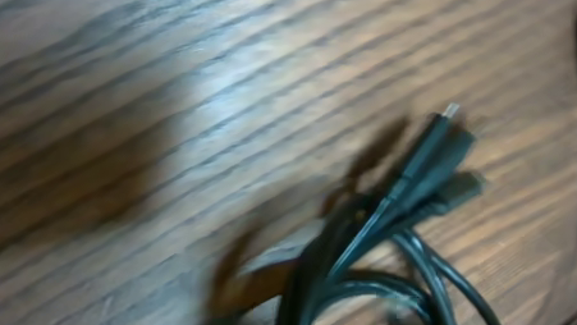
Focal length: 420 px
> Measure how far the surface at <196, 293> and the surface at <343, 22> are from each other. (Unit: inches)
3.7 inches
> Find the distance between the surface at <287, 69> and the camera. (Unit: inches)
5.0 inches
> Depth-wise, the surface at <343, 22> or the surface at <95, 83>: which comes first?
the surface at <95, 83>
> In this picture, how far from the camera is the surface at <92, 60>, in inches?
4.3 inches
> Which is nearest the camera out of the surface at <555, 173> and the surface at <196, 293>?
the surface at <196, 293>
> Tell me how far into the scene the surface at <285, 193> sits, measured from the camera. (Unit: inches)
5.2 inches
